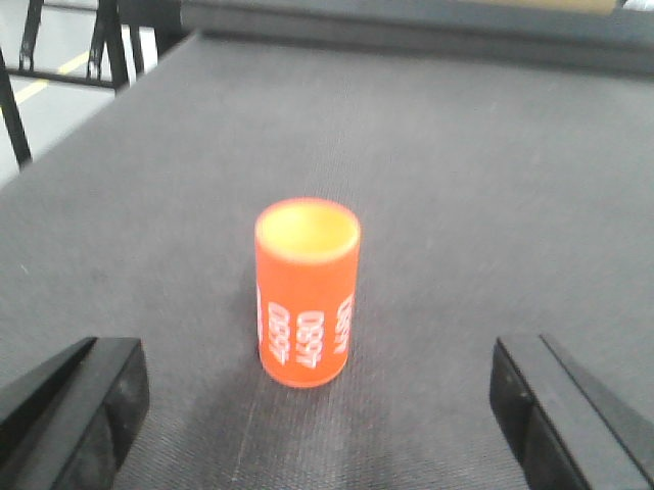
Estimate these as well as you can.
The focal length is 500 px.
Question: depth of the point at 417,454
Answer: Somewhere near 0.218 meters.

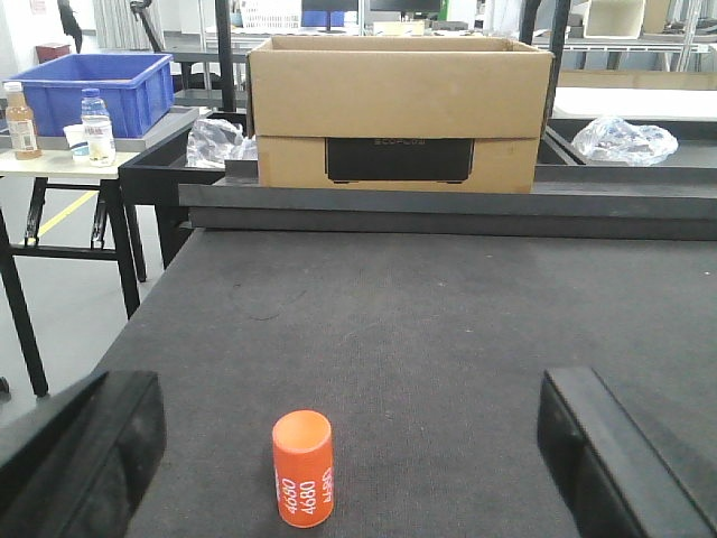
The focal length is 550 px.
Question: depth of the point at 650,263
Answer: Somewhere near 0.867 meters.

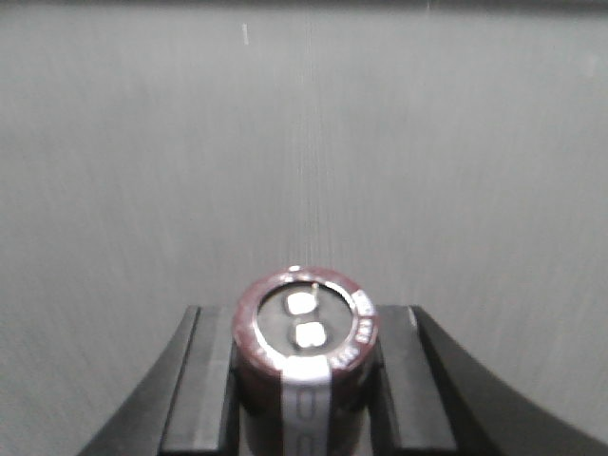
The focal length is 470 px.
Question: depth of the point at 218,233
Answer: Somewhere near 0.229 meters.

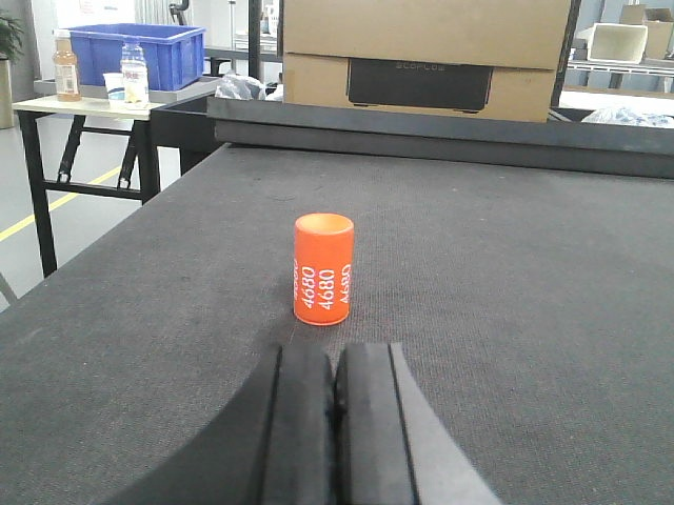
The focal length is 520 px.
Question: depth of the point at 60,48
Answer: Somewhere near 1.523 meters.

